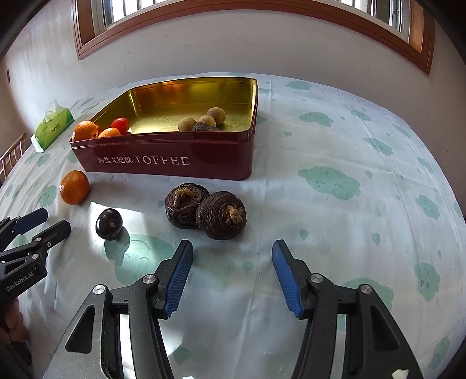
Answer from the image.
Q: Right or left: which direction should I push the tomato seen at x=122, y=124 to widen its gap from the photo's centre line?
A: left
Q: For someone behind the camera facing the same way, is the tomato seen at x=122, y=124 on their right-hand side?
A: no
Q: Turn the picture a quarter turn counterclockwise: would the dark purple round fruit seen at x=109, y=224 be below or above the dark wrinkled fruit seen at x=220, y=216?
A: below
Q: Splitting the image down the middle, would the right piece hold more or less of the dark purple round fruit seen at x=109, y=224 than the left piece?
A: less
Q: If you rotated this photo by 180 degrees, would the dark purple round fruit seen at x=109, y=224 be the higher of the two, compared with the tomato seen at x=122, y=124?
A: yes
Q: If the dark purple round fruit seen at x=109, y=224 and the tomato seen at x=122, y=124 were towed in a line straight toward the camera, would the dark purple round fruit seen at x=109, y=224 be in front?
A: yes
